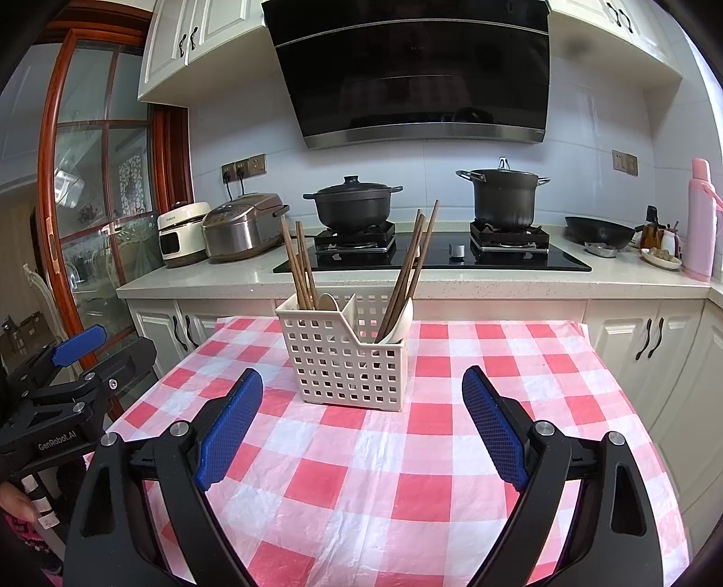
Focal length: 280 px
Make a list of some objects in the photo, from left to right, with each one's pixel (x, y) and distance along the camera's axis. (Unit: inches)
- white rice cooker: [182, 243]; 35.9 in
- silver rice cooker: [246, 226]; 33.4 in
- wooden chopstick: [302, 303]; 14.4 in
- beige plastic utensil basket: [335, 359]; 12.9 in
- black cooking pot: [353, 205]; 28.9 in
- wooden chopstick: [399, 291]; 13.5 in
- white spoon: [401, 330]; 12.4 in
- black gas stove: [483, 247]; 27.2 in
- black cooking pot: [504, 197]; 25.3 in

